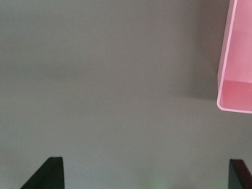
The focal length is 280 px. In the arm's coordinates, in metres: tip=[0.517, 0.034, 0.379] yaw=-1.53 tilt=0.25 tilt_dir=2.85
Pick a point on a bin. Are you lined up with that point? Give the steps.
Bin: at (232, 83)
Going straight down, the gripper lands at: (175, 23)
Error right in the picture ≈ 0.110 m
Error up in the picture ≈ -0.118 m
Picture right, in the arm's axes = (cos(yaw), sin(yaw)) = (cos(-1.53), sin(-1.53)) = (0.041, -0.999)
Picture up, in the arm's axes = (-sin(yaw), cos(yaw)) = (0.999, 0.041)
Move = error right × picture right + error up × picture up = 0.110 × (0.041, -0.999) + (-0.118) × (0.999, 0.041) = (-0.113, -0.115) m
New position = tip + move = (0.517, 0.034) + (-0.113, -0.115) = (0.404, -0.081) m
Length of the move = √((-0.113)² + (-0.115)²) = 0.161 m
Lined up (within 0.02 m)? 0.161 ≥ 0.02, so no
